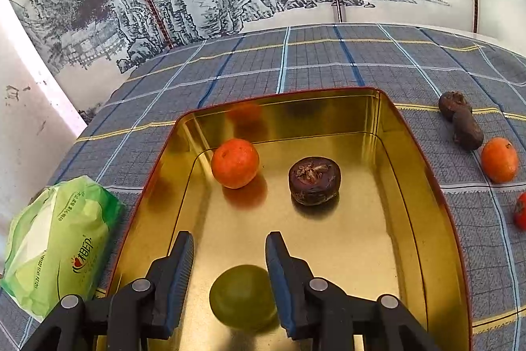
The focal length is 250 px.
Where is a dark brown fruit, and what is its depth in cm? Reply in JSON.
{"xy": [313, 177], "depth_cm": 15.7}
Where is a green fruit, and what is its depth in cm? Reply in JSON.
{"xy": [240, 295], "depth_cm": 10.8}
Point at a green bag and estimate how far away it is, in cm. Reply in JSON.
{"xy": [55, 247], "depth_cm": 14.1}
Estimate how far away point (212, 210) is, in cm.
19.2
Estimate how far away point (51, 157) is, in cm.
77.9
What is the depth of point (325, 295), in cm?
6.8
